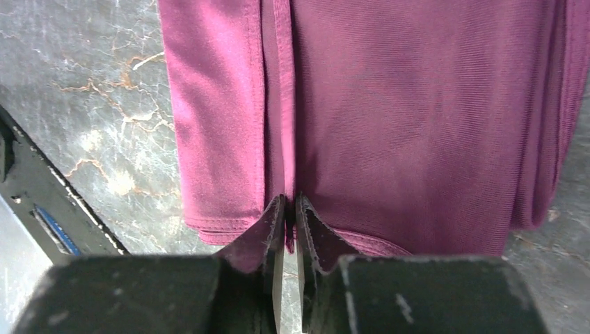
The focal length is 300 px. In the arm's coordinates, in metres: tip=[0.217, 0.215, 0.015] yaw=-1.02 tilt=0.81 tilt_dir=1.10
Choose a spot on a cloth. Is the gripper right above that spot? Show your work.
Cloth: pixel (387, 106)
Where the gripper would land: (291, 201)
Gap right in the picture ≈ 0.043 m
Gap up in the picture ≈ 0.047 m
Picture right, in the arm's axes = (cos(yaw), sin(yaw)) = (cos(-1.02), sin(-1.02)) = (0.523, -0.852)
Picture up, in the arm's axes = (-sin(yaw), cos(yaw)) = (0.852, 0.523)
Move = gap right * picture right + gap up * picture up = 0.043 * (0.523, -0.852) + 0.047 * (0.852, 0.523) = (0.063, -0.012) m
Goal = tip + move = (0.217, 0.215) + (0.063, -0.012) = (0.280, 0.203) m
Distance to move = sqrt(0.063^2 + (-0.012)^2) = 0.064 m
Lined up (within 0.02 m)? 0.064 >= 0.02, so no
